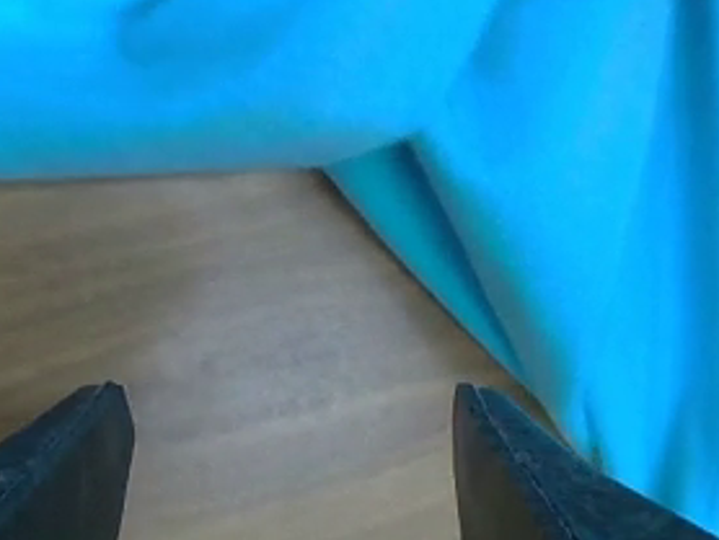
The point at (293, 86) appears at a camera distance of 16.5 centimeters.
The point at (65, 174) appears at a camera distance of 17.4 centimeters.
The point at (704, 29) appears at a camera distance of 22.1 centimeters.
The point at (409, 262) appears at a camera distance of 20.9 centimeters.
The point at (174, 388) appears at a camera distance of 19.4 centimeters.
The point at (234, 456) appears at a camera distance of 20.1 centimeters.
